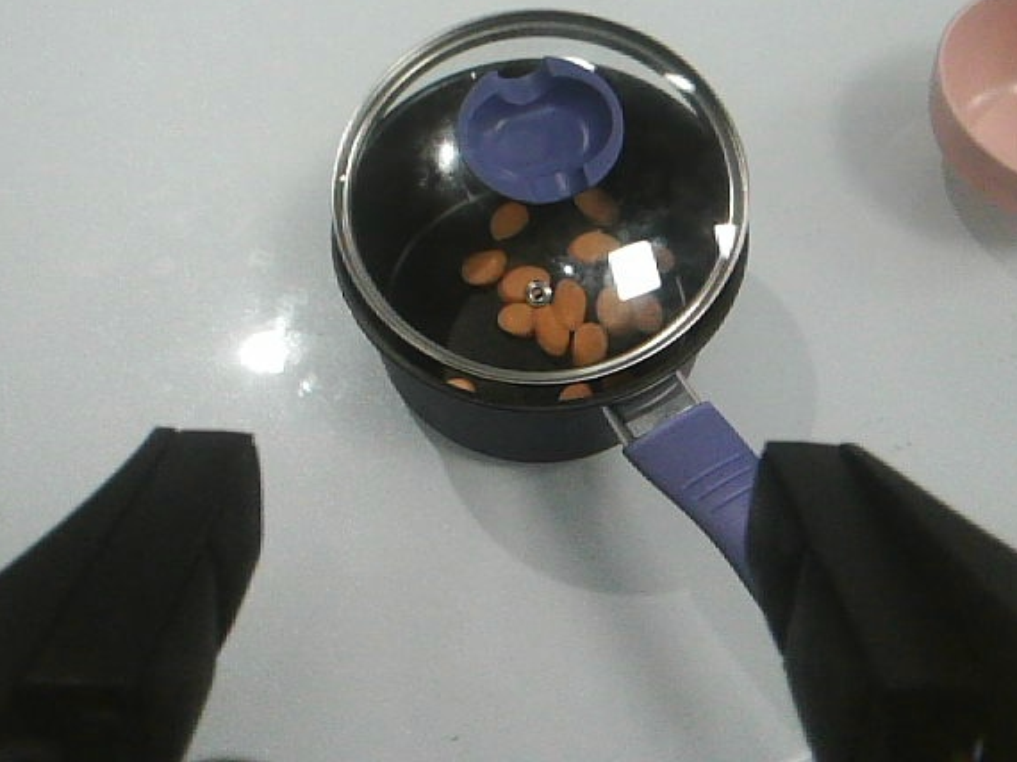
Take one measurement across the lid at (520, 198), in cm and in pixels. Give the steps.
Actual span ≈ 16.9 cm
Opposite edges: (334, 198), (744, 198)
Apparent span = 744 − 334 = 410 px
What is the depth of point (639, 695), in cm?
35.5
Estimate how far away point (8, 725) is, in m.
0.07
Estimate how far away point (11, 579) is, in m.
0.08
